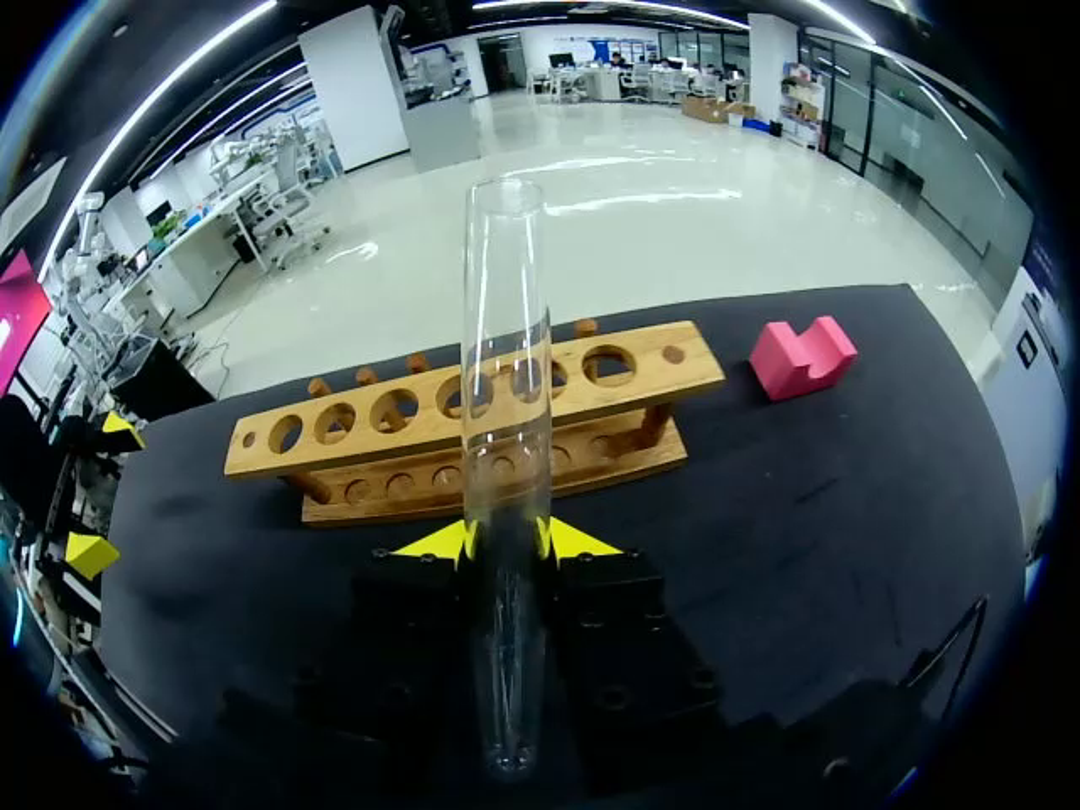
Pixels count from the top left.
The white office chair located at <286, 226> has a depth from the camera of 216.4cm.
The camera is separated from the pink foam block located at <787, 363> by 18.4cm.
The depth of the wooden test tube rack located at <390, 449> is 13.2cm.
